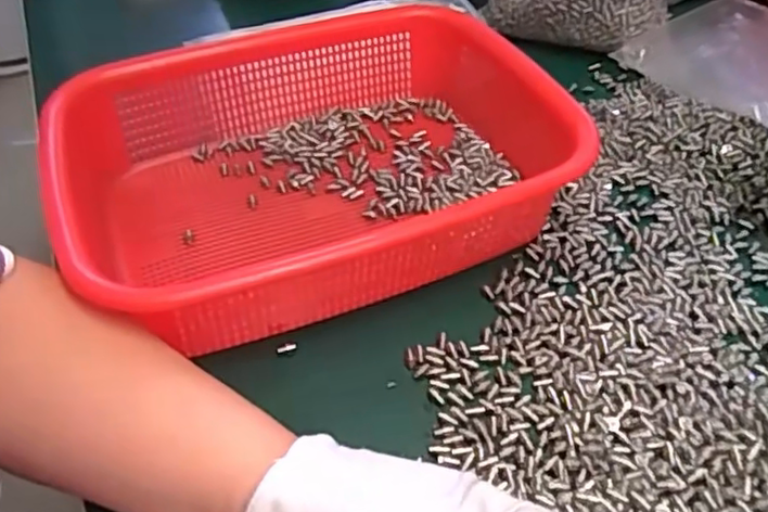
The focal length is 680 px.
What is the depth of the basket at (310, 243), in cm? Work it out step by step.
Edges: (50, 244), (587, 110)
Real span ≈ 33.6 cm
Span in the image = √((587 − 50)² + (244 − 110)²) = 553 px
Distance from the camera = focal length × real span ÷ span in the image = 680 × 33.6 ÷ 553 = 41.3 cm
